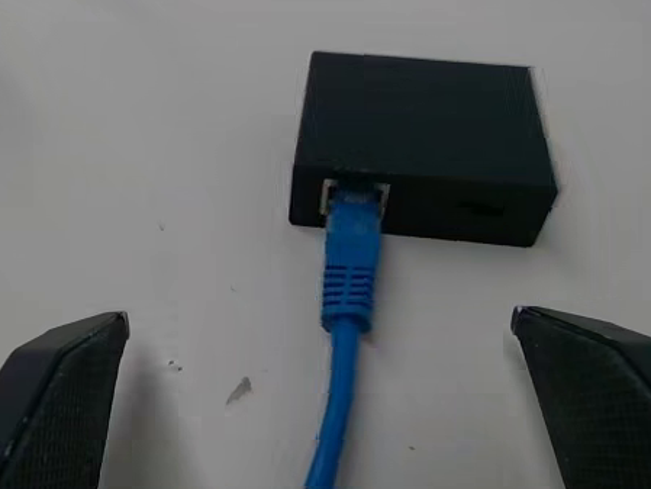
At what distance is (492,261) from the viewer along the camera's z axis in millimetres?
135

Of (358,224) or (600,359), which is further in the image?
(358,224)

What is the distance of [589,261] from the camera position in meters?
0.14

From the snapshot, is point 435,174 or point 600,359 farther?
point 435,174

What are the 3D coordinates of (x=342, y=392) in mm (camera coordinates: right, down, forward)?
(3, 27, 104)

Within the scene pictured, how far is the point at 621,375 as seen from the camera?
0.07 meters

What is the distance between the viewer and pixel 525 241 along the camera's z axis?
136 millimetres

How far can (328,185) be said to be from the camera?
0.13 meters

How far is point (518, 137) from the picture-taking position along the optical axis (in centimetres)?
13.5

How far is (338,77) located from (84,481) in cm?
11.0

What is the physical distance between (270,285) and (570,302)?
0.07 m

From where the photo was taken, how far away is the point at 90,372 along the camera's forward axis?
78mm

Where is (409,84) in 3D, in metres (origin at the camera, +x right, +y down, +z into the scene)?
(0.020, -0.039, 0.146)

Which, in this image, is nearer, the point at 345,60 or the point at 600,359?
the point at 600,359

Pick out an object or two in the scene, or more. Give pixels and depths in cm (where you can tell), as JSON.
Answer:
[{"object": "small black box", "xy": [425, 144], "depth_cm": 13.1}, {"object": "blue Ethernet cable", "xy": [331, 409]}]

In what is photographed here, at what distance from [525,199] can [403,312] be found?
35 millimetres

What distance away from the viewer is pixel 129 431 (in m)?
0.10

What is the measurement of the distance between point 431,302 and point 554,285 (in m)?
0.03
